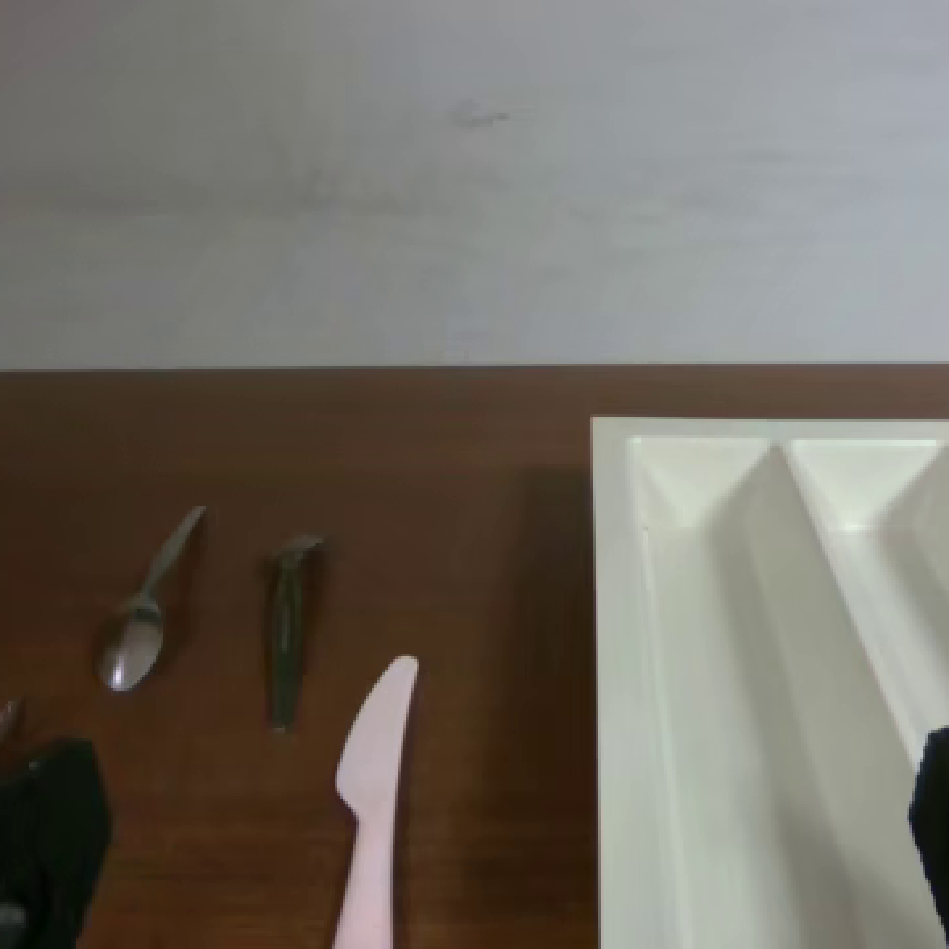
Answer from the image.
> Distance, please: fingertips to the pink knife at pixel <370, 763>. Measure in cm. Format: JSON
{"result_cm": 23}
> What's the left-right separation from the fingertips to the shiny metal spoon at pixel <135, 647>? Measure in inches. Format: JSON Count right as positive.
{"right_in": -6}
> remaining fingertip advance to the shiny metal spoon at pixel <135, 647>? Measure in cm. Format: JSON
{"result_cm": 22}
